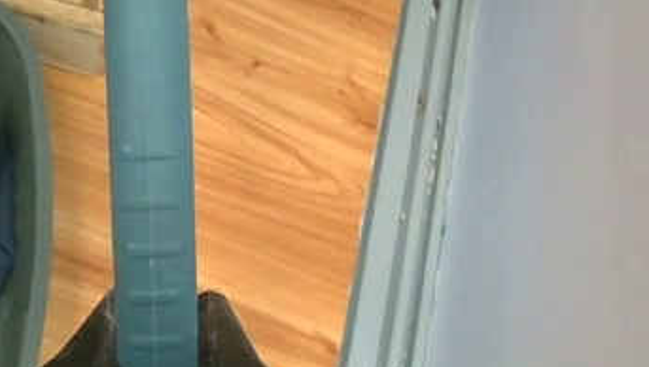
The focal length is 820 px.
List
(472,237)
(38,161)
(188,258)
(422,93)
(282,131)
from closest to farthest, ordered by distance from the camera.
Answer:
1. (188,258)
2. (38,161)
3. (282,131)
4. (472,237)
5. (422,93)

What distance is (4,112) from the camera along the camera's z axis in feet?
1.40

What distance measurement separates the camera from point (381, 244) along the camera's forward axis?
598mm

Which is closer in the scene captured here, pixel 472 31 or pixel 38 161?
pixel 38 161

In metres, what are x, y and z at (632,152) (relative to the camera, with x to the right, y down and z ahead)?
(0.180, -0.018, 0.514)

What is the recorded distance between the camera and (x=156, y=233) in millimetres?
100

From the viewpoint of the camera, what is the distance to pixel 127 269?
10.0 centimetres

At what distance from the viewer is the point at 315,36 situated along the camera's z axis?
60.1 cm

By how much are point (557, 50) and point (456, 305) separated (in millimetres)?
197

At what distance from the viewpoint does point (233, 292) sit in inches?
19.95

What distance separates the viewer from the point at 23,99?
1.360ft

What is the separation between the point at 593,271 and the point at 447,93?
0.23m

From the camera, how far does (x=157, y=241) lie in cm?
10.0

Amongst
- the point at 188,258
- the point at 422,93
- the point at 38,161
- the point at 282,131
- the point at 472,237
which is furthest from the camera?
the point at 422,93

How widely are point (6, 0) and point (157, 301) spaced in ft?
1.25

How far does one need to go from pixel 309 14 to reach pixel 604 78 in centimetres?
20.4

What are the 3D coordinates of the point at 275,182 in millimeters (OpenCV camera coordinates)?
(-34, 0, 546)

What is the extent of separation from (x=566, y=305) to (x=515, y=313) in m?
0.04

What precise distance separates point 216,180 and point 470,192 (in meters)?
0.22

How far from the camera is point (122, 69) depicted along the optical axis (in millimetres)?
97

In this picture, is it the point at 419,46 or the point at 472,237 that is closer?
the point at 472,237

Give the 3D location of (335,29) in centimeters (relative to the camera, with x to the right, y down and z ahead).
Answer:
(0.6, -11.3, 61.3)
